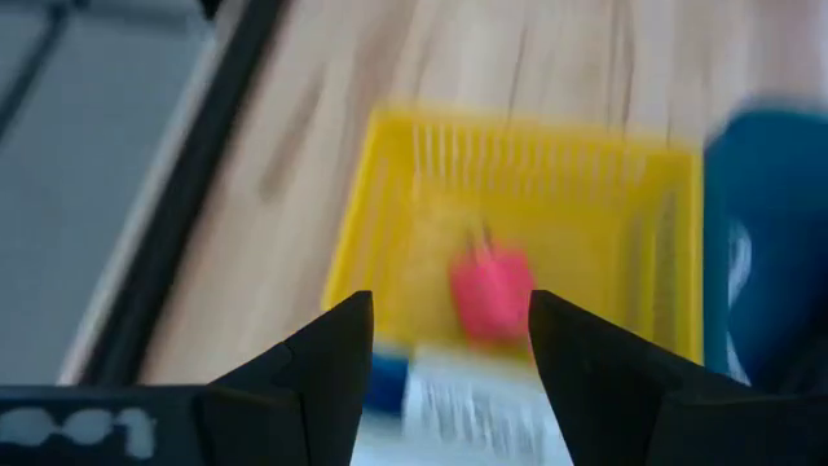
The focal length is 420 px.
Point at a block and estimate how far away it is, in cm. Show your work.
Pixel: (492, 291)
Endpoints: (488, 342), (493, 243)
Apparent span = √((493 − 488)² + (342 − 243)²) = 99 px
Real span ≈ 5.3 cm
Depth = focal length × real span / apparent span = 420 × 5.3 / 99 = 22.5 cm
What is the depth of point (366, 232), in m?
0.21
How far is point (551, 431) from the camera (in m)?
0.15
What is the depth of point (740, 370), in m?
0.21
